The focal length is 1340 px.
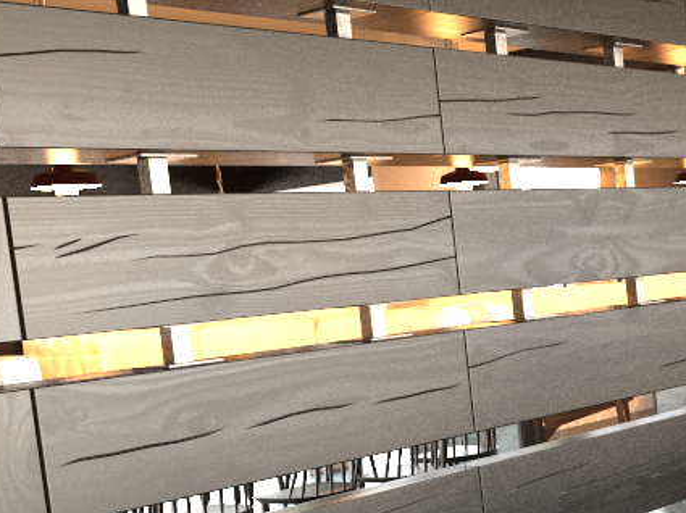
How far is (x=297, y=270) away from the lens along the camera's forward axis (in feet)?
11.4

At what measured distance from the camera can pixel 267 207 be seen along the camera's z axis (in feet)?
11.2

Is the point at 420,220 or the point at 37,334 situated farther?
the point at 420,220

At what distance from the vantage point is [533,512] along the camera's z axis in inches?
154

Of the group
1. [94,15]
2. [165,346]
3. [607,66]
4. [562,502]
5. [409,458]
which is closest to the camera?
[94,15]

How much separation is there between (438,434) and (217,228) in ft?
2.74

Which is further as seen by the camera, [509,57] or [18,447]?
[509,57]

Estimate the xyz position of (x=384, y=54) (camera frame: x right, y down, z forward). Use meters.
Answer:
(0.12, -0.53, 3.71)

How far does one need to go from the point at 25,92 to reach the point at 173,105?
332mm

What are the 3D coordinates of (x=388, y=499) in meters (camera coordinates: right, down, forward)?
(0.11, 0.63, 3.58)

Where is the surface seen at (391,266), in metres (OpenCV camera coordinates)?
(0.13, 0.03, 3.66)

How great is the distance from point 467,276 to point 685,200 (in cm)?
109

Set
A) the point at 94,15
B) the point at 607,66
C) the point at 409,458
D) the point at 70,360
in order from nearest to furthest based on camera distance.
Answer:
the point at 94,15
the point at 409,458
the point at 607,66
the point at 70,360

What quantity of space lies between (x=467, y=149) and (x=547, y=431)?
886 millimetres

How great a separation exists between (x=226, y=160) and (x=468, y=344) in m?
0.79

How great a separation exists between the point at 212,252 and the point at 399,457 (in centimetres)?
78

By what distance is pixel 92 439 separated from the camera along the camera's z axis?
3.09 m

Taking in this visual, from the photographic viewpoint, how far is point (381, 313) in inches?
149

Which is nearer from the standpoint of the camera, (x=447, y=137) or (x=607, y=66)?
(x=447, y=137)

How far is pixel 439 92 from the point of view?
382 cm

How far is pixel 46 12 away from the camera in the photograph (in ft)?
10.3

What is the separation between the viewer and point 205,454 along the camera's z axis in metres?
3.25

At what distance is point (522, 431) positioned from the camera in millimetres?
3997
